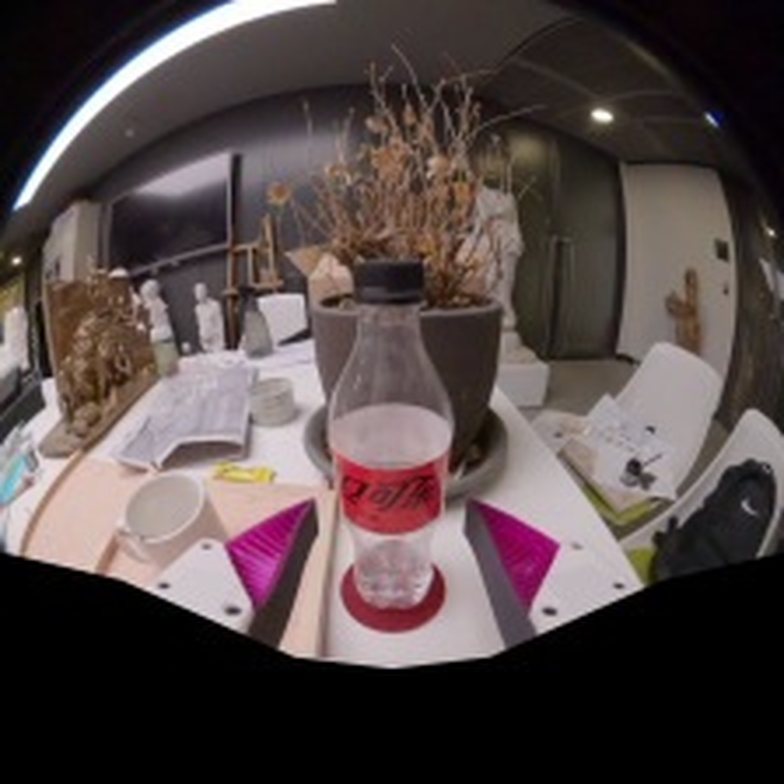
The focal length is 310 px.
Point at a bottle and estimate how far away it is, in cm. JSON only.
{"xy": [390, 411], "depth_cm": 12.1}
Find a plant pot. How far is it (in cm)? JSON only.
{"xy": [460, 348], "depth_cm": 27.6}
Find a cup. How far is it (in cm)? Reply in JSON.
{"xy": [166, 516], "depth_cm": 21.6}
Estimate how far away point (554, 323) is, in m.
2.81
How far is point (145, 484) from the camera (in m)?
0.20
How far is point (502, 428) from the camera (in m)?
0.39
